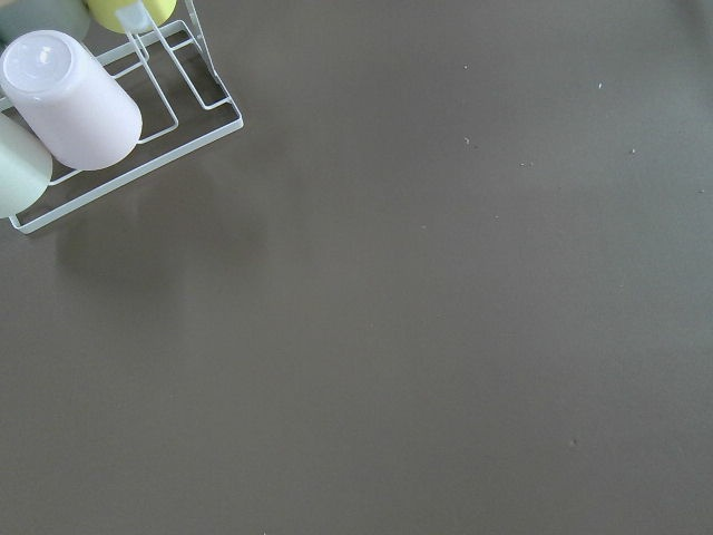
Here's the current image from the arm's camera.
> Let me check the distance from point <355, 149> to point <572, 158>. Measure in meters.
0.221 m
> what depth is point <572, 158> at
Measure in meters.
0.529 m
> What's the distance to point <246, 95> from the camera position (meters)?
0.519 m
> What distance separates point <246, 95> from point <475, 169> (meters)?
0.240 m
> Roughly how far is point <9, 180> from point <491, 461> in the actual scene (meters)?
0.437 m
> Along the viewing direction, how far away is point <475, 169> (meters)?
0.518 m
> How far into the scene is point <9, 180>, counting from the camera (meters)?
0.365 m
